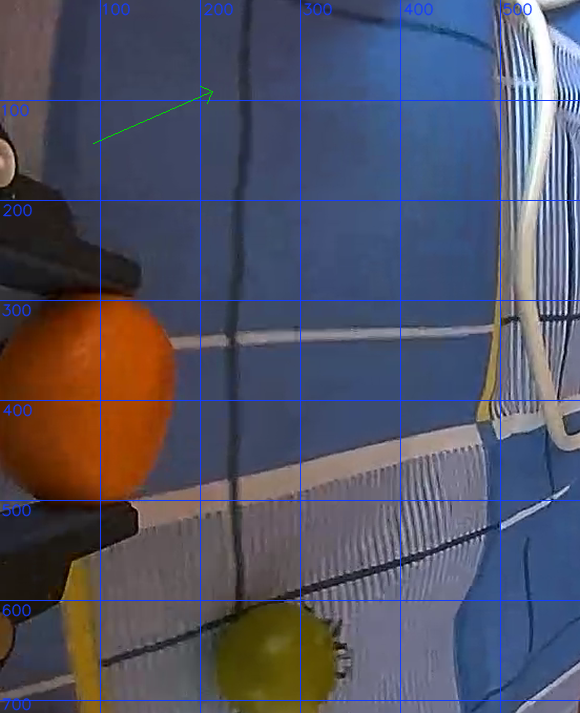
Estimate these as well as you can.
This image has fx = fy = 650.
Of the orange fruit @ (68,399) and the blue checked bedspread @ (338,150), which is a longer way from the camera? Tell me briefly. The blue checked bedspread is farther.
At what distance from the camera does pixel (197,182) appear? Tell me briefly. I'd say 14.7 cm.
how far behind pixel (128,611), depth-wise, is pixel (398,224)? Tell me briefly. by 4.0 cm
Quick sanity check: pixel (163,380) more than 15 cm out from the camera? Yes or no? no
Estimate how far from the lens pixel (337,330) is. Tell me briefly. That's 18.0 cm.
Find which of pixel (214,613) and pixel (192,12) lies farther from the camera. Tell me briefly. Pixel (214,613) sits farther back.
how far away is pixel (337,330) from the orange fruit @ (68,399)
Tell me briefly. They're about 9.5 cm apart.
